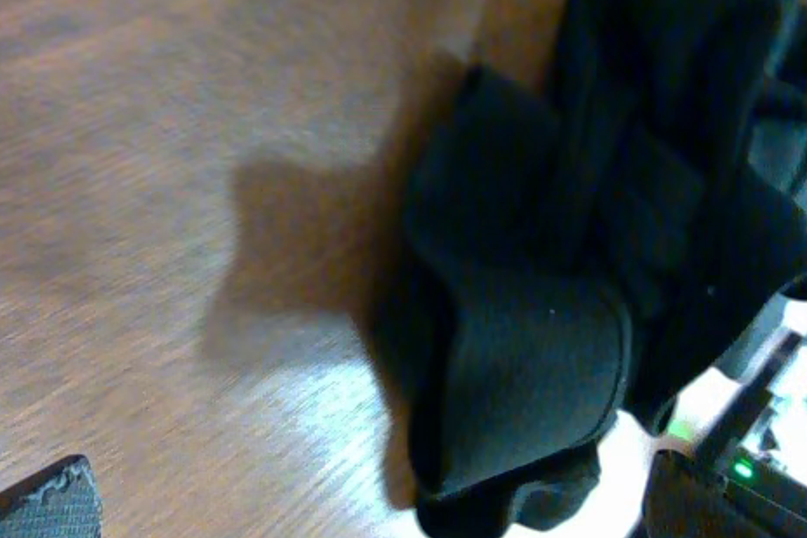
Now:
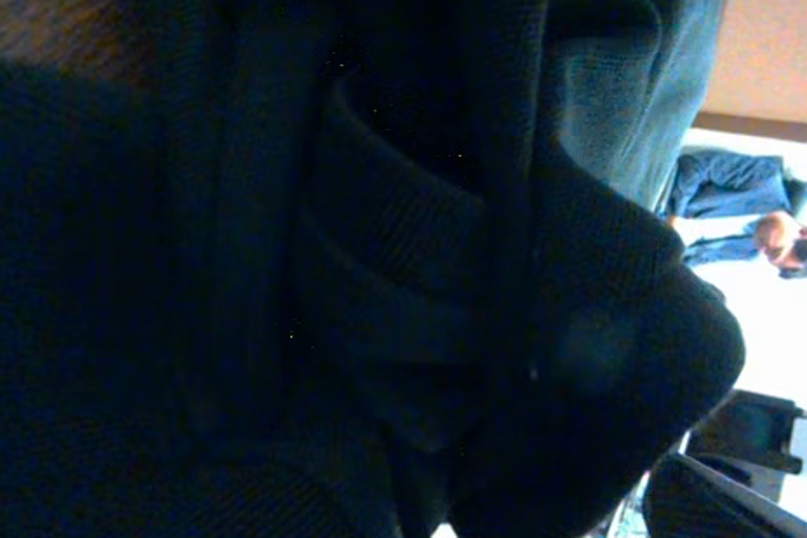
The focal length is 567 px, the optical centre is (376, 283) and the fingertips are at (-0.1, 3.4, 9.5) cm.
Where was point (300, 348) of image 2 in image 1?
[590, 247]
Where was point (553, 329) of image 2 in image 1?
[729, 264]
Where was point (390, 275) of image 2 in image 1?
[654, 208]
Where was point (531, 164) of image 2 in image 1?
[736, 166]
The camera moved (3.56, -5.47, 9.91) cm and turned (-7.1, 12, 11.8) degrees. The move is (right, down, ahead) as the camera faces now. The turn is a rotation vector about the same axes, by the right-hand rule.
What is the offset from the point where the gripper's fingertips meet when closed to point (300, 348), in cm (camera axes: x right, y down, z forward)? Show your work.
Match in image 1: (590, 247)
Lens distortion: small
With the camera's turn undone = (590, 247) rotated by (7.1, -12, -11.8) degrees = (448, 150)
Disparity in y = 150 − 348 = -198 px
Pixels from centre = 150 − 283 = -133 px
Depth = (focal length × move down − pixels from centre × move ahead) / disparity = (567 × (-5.47) − (-133) × 9.91) / (-198) = (-3101.49 − (-1318.03)) / (-198) = -1783.46 / (-198) = 9.0 cm
Right of the camera = (x − centre x) × depth / focal length = (300 − 376) × 9.0 / 567 = -1.2 cm
Down from the camera = (y − centre y) × depth / focal length = (348 − 283) × 9.0 / 567 = 1.0 cm
From the fingertips = (right, down, depth) − fingertips = (-1.2, 1.0, 9.0) − (-0.1, 3.4, 9.5) = (-1.1, -2.4, -0.5) cm
Between the fingers? no
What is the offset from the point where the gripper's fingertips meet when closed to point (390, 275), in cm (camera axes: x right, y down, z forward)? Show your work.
Match in image 1: (654, 208)
Lens distortion: small
With the camera's turn undone = (654, 208) rotated by (7.1, -12, -11.8) degrees = (498, 102)
Disparity in y = 102 − 275 = -173 px
Pixels from centre = 102 − 283 = -181 px
Depth = (focal length × move down − pixels from centre × move ahead) / disparity = (567 × (-5.47) − (-181) × 9.91) / (-173) = (-3101.49 − (-1793.71)) / (-173) = -1307.78 / (-173) = 7.6 cm
Right of the camera = (x − centre x) × depth / focal length = (390 − 376) × 7.6 / 567 = 0.2 cm
Down from the camera = (y − centre y) × depth / focal length = (275 − 283) × 7.6 / 567 = -0.1 cm
From the fingertips = (right, down, depth) − fingertips = (0.2, -0.1, 7.6) − (-0.1, 3.4, 9.5) = (0.3, -3.5, -1.9) cm
Between the fingers? no
